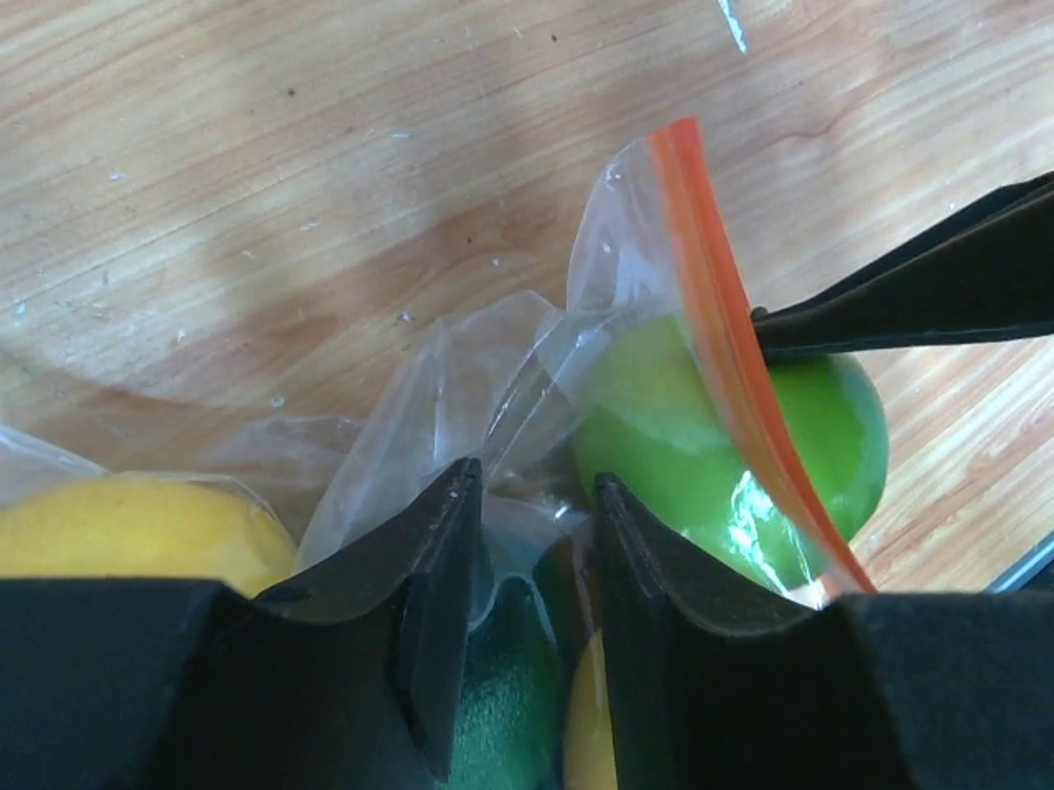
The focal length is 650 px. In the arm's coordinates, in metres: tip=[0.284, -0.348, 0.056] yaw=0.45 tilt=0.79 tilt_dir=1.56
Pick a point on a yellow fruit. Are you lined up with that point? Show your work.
Yellow fruit: pixel (125, 525)
Going straight down, the gripper lands at: (505, 459)
Offset right in the picture ≈ -0.081 m
Offset up in the picture ≈ -0.001 m
Picture right, in the arm's axes = (cos(yaw), sin(yaw)) = (cos(0.45), sin(0.45)) = (0.900, 0.435)
Picture up, in the arm's axes = (-sin(yaw), cos(yaw)) = (-0.435, 0.900)
Move = offset right × picture right + offset up × picture up = -0.081 × (0.900, 0.435) + (-0.001) × (-0.435, 0.900) = (-0.072, -0.036) m
Goal = tip + move = (0.284, -0.348) + (-0.072, -0.036) = (0.212, -0.384) m
Distance to move = √((-0.072)² + (-0.036)²) = 0.080 m
Lined up (within 0.02 m)? 0.080 ≥ 0.02, so no
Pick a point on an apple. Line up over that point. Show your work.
Apple: pixel (652, 432)
Going straight down, the gripper lands at: (505, 459)
Offset right in the picture ≈ 0.023 m
Offset up in the picture ≈ 0.013 m
Picture right, in the arm's axes = (cos(yaw), sin(yaw)) = (cos(0.45), sin(0.45)) = (0.900, 0.435)
Picture up, in the arm's axes = (-sin(yaw), cos(yaw)) = (-0.435, 0.900)
Move = offset right × picture right + offset up × picture up = 0.023 × (0.900, 0.435) + 0.013 × (-0.435, 0.900) = (0.015, 0.022) m
Goal = tip + move = (0.284, -0.348) + (0.015, 0.022) = (0.299, -0.326) m
Distance to move = √(0.015² + 0.022²) = 0.027 m
Lined up to begin with (within 0.02 m)? 0.027 ≥ 0.02, so no
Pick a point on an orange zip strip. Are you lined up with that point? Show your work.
Orange zip strip: pixel (730, 357)
Going straight down, the gripper lands at: (505, 459)
Offset right in the picture ≈ 0.035 m
Offset up in the picture ≈ 0.031 m
Picture right, in the arm's axes = (cos(yaw), sin(yaw)) = (cos(0.45), sin(0.45)) = (0.900, 0.435)
Picture up, in the arm's axes = (-sin(yaw), cos(yaw)) = (-0.435, 0.900)
Move = offset right × picture right + offset up × picture up = 0.035 × (0.900, 0.435) + 0.031 × (-0.435, 0.900) = (0.018, 0.043) m
Goal = tip + move = (0.284, -0.348) + (0.018, 0.043) = (0.302, -0.305) m
Distance to move = √(0.018² + 0.043²) = 0.047 m
Lined up (within 0.02 m)? 0.047 ≥ 0.02, so no
